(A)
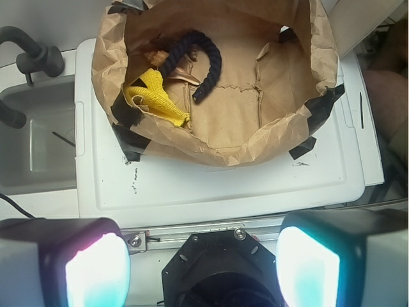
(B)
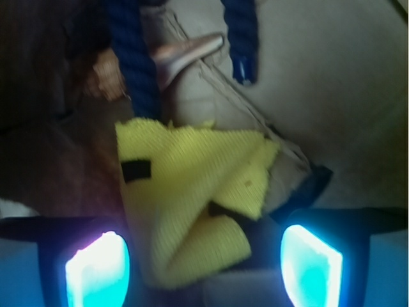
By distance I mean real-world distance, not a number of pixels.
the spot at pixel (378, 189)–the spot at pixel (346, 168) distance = 2 cm
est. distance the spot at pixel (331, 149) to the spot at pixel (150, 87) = 10 cm
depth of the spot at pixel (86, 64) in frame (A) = 31 cm
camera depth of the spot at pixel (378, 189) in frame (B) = 11 cm
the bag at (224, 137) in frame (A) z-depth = 29 cm
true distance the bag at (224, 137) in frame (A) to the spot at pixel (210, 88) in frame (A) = 7 cm
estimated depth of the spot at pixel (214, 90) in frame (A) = 30 cm
